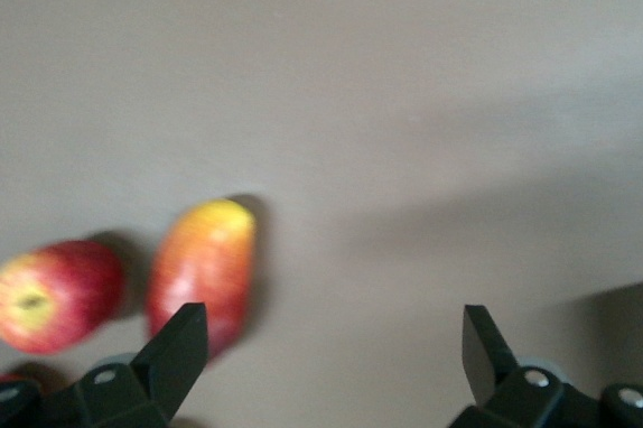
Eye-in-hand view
how much do we shift the wrist sideways to center the fingers on the red-yellow mango seen at (202, 270) Just about 9.2 centimetres to the left.
Is the apple seen at (56, 296) leftward or rightward of the gripper? Left for the apple seen at (56, 296).
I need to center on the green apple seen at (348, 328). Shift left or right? There isn't a green apple in this view.
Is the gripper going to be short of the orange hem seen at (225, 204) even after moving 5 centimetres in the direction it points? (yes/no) The camera can't see the orange hem from here.
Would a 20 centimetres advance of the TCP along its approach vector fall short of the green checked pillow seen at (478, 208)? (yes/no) I can't see the green checked pillow here.
